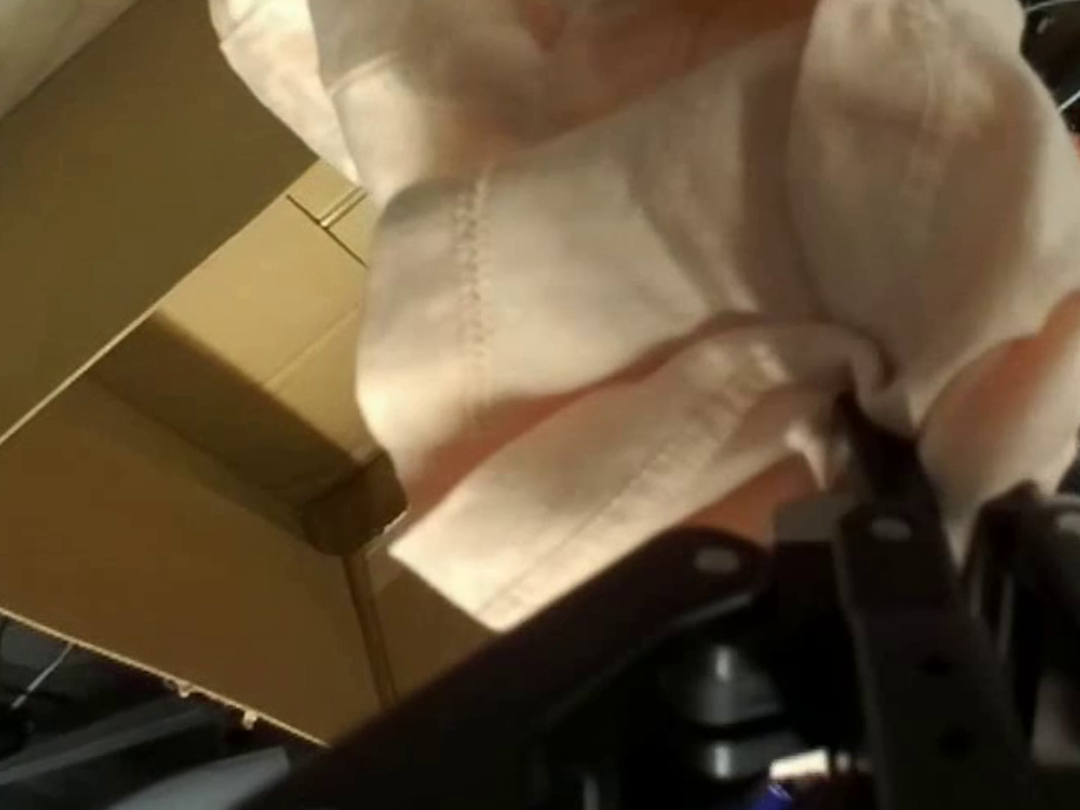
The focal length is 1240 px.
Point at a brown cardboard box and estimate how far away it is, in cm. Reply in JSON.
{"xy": [117, 439], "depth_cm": 74.2}
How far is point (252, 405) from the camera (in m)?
0.850
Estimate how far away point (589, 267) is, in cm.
16.5
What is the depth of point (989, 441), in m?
0.140
